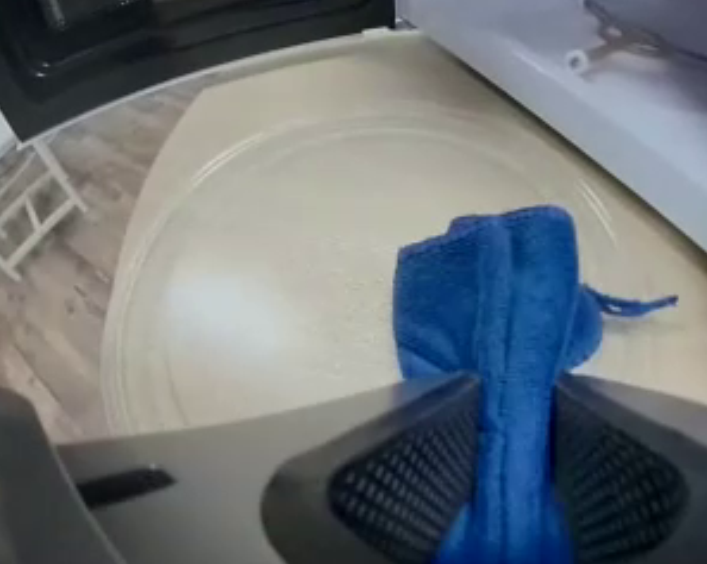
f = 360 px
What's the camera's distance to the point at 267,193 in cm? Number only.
21

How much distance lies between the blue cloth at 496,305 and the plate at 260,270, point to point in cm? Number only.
12

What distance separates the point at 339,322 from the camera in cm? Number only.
16

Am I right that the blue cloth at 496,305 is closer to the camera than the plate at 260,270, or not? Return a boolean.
True

